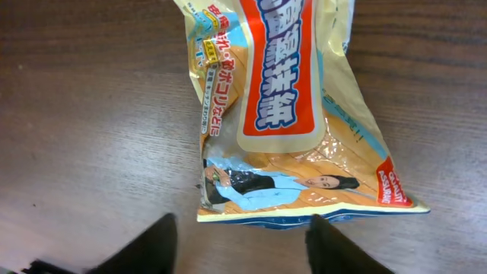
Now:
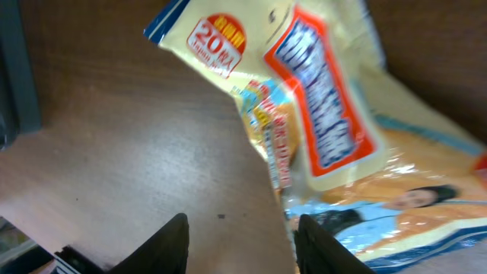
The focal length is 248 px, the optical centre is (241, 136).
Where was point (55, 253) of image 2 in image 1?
[21, 271]
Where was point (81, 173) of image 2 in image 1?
[32, 174]
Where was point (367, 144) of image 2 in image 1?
moved
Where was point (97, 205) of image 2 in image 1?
[59, 206]
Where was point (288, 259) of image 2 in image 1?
hidden
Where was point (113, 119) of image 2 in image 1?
[56, 101]
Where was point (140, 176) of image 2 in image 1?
[101, 162]
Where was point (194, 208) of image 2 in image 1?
[168, 183]
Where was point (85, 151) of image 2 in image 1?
[31, 147]
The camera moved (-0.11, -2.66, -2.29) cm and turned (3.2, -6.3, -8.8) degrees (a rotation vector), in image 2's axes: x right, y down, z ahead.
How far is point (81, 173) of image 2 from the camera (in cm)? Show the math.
Match in image 1: (32, 174)
Lens distortion: small
Without the rotation = (32, 174) rotated by (-3.2, 6.3, 8.8) degrees = (70, 156)
Shift in y = 156 - 173 = -17 px
Pixels from centre = 156 - 136 = 20 px
Depth = (focal length * move down - pixels from centre * move ahead) / shift = (248 * (-2.66) - 20 * (-2.29)) / (-17) = (-659.68 - (-45.8)) / (-17) = -613.88 / (-17) = 36.1 cm
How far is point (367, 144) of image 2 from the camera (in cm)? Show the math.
Match in image 1: it moved, so can't triangulate
Depth: about 11.1 cm
